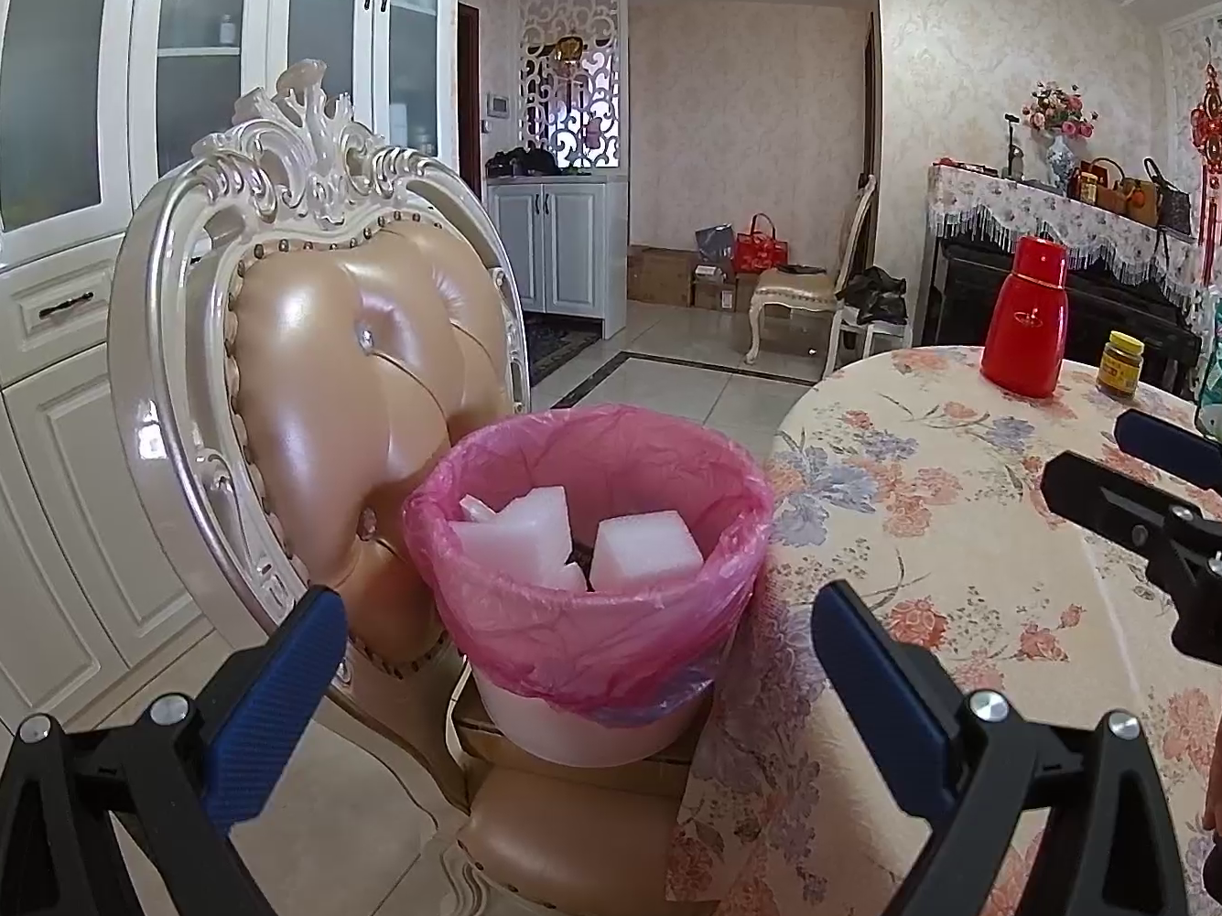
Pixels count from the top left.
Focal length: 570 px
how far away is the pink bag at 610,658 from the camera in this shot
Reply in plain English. I'd estimate 0.30 metres.
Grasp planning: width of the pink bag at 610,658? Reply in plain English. Close to 0.22 metres.
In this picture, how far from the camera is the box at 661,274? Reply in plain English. 4.13 metres.
